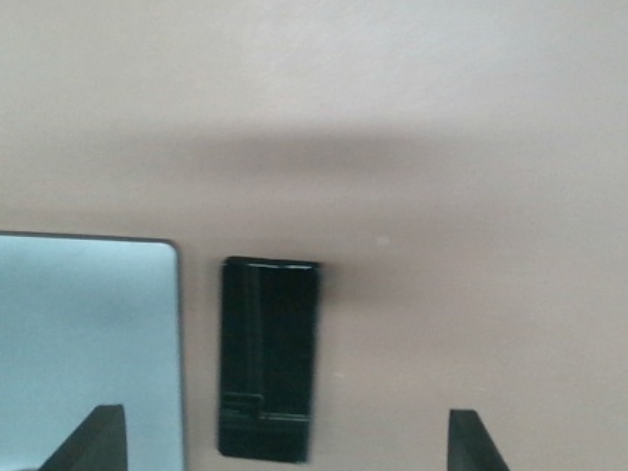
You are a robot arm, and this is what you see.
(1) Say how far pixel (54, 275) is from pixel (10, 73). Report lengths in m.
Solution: Pixel (54, 275) and pixel (10, 73) are 0.142 metres apart.
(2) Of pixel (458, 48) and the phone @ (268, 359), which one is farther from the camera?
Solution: Of the phone @ (268, 359) and pixel (458, 48), the more distant from the viewpoint is the phone @ (268, 359).
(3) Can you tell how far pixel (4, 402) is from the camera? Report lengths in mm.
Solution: The distance from the camera to pixel (4, 402) is 426 millimetres.
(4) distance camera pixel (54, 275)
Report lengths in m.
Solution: From the lens, pixel (54, 275) is about 0.397 metres away.
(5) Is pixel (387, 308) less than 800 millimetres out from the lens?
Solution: yes
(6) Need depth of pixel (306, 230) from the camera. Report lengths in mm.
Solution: From the viewpoint of this photo, pixel (306, 230) is 387 millimetres away.
